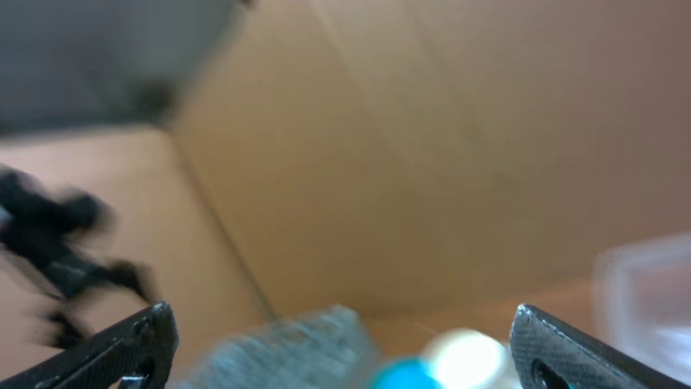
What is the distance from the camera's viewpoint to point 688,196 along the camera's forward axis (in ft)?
1.53

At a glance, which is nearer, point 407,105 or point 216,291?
point 407,105

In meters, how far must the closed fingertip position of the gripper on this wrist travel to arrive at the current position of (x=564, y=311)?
0.52

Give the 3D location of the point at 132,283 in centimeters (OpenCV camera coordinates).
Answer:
(-30.4, 13.1, 50.4)

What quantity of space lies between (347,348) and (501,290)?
0.30 metres

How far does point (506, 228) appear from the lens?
23.83 inches

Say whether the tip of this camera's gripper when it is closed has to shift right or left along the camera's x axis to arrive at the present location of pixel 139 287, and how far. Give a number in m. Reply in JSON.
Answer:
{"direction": "left", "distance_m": 0.299}

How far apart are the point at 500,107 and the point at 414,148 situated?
15.9 centimetres

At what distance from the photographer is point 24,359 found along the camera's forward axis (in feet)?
2.15

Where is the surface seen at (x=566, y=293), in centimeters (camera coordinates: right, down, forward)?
(34.0, 15.2, 52.7)

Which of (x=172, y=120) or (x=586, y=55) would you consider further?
(x=172, y=120)

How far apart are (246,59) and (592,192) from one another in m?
0.69

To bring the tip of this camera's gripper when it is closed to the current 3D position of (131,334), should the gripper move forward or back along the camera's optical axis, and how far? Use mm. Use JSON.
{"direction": "back", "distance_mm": 20}

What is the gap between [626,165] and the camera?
49.1 centimetres

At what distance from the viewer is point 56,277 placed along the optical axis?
1.489ft

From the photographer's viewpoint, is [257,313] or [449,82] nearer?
[449,82]

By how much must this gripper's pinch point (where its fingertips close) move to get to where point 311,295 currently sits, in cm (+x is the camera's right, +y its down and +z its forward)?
(-7.9, 23.0, 80.9)

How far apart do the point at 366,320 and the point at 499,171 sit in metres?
0.46

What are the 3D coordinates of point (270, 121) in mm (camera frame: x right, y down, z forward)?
(-160, -159, 780)

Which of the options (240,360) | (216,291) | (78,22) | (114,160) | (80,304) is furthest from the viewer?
(78,22)

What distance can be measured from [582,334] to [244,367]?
0.79 m

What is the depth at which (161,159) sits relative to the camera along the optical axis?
0.93 m

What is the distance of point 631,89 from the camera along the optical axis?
462 mm

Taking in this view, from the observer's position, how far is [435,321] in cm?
65.4

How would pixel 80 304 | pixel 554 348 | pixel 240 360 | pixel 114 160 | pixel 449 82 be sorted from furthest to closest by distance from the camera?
pixel 114 160
pixel 240 360
pixel 449 82
pixel 80 304
pixel 554 348

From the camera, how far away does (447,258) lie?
2.232 ft

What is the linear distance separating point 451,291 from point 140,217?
74.5cm
